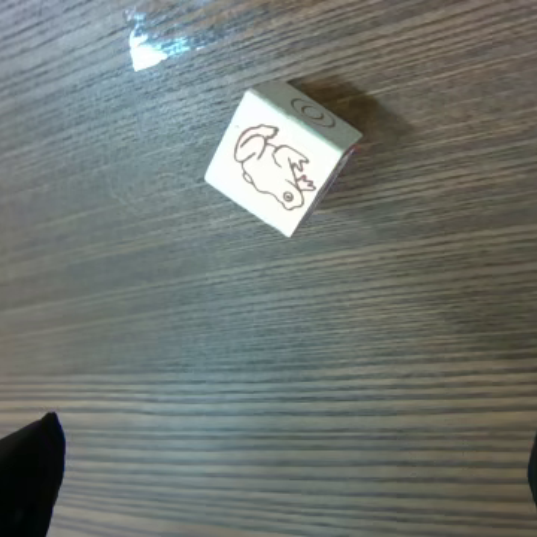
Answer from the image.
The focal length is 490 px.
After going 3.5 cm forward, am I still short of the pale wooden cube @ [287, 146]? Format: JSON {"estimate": true}
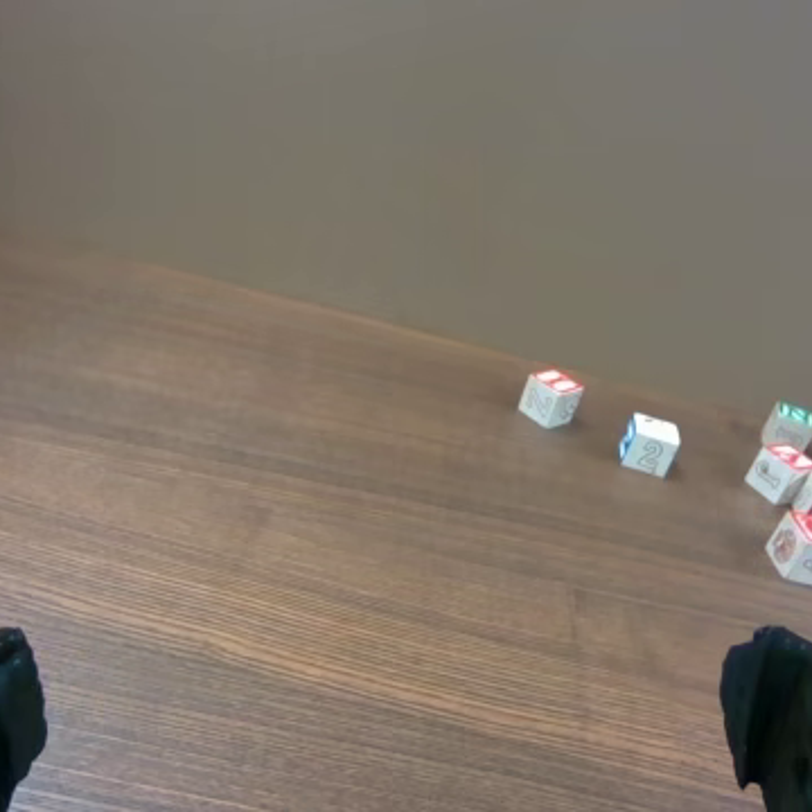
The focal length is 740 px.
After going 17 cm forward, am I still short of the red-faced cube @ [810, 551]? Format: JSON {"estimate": true}
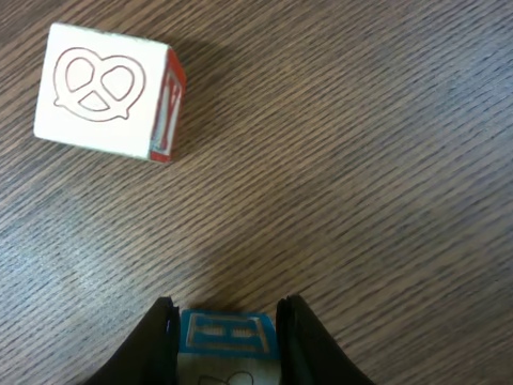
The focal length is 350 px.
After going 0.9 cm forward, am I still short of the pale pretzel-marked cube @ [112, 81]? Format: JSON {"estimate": true}
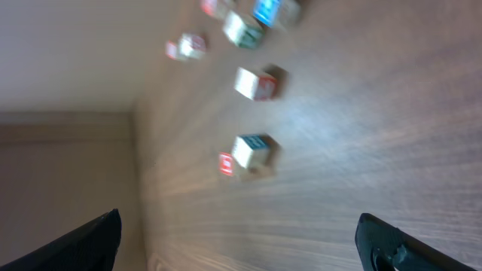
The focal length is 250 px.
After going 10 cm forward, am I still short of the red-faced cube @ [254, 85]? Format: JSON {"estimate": true}
